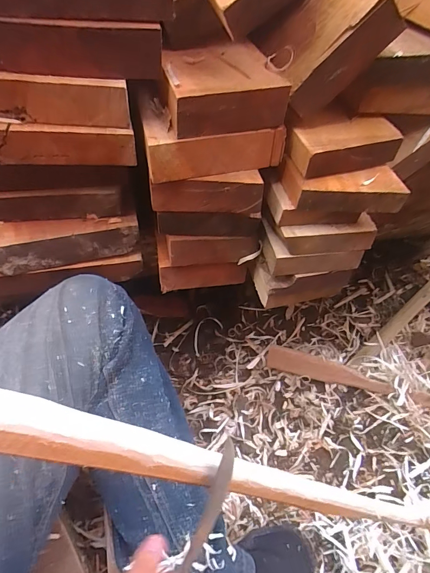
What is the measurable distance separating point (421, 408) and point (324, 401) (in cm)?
18.2

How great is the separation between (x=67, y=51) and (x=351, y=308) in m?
0.70

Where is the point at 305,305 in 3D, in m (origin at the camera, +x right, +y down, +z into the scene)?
(0.194, 0.040, 0.774)

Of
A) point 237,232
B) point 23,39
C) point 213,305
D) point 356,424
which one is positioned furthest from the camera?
point 213,305

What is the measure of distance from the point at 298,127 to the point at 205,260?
194 mm

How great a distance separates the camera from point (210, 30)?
41.2 cm

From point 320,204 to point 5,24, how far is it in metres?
0.34

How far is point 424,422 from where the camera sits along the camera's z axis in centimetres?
66.6

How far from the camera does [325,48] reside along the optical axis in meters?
0.36

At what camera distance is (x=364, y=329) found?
770mm

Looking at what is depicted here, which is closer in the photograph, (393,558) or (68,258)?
(68,258)

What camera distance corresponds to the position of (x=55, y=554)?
42.4 centimetres

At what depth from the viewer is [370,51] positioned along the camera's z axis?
14.07 inches

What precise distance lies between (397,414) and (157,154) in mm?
624

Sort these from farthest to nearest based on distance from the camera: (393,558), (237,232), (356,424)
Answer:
(356,424) → (393,558) → (237,232)

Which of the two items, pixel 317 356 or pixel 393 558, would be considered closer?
pixel 393 558

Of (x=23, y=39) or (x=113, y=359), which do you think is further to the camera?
(x=113, y=359)

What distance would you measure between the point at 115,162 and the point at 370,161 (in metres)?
0.29

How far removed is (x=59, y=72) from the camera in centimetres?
32.6

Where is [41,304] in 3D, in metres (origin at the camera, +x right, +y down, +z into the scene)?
(-0.203, 0.021, 0.421)

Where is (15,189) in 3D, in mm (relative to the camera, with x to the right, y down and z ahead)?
(-234, -113, 423)

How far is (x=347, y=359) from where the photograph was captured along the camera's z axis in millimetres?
708

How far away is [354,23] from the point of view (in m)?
0.35
